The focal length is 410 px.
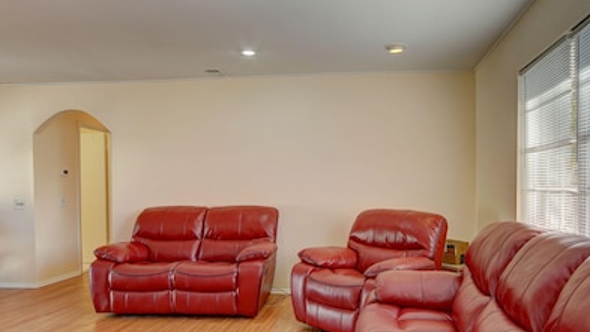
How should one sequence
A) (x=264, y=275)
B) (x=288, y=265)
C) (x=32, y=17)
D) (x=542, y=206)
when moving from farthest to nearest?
(x=288, y=265) > (x=264, y=275) > (x=32, y=17) > (x=542, y=206)

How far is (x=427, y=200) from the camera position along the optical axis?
4.38 meters

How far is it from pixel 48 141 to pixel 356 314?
4.65 m

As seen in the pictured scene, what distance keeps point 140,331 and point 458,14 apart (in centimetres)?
362

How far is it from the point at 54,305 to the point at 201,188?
6.21 ft

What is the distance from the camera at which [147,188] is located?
513cm

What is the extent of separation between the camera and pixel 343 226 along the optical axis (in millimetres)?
4568

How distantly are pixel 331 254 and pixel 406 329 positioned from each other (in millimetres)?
1546

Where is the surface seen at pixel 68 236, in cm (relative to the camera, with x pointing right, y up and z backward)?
(-301, -97, -592)

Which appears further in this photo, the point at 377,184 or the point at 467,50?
the point at 377,184

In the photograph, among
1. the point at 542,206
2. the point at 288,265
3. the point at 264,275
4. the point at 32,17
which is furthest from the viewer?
the point at 288,265

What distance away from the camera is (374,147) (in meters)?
4.54

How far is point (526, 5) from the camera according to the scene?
266 cm

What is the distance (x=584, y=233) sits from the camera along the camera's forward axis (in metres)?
1.96

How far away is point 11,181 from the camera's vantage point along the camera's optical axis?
5.51 meters

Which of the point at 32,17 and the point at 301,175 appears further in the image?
the point at 301,175

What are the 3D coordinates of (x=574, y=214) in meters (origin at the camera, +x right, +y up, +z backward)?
(1.58, -0.27, -2.10)

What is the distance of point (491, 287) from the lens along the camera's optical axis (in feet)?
6.34

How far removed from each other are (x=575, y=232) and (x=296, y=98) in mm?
3292

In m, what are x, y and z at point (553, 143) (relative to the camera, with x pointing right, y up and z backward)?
(1.64, 0.14, -2.41)

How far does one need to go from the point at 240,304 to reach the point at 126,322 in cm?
105

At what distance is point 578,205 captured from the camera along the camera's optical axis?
80.4 inches

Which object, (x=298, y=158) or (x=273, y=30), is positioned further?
(x=298, y=158)
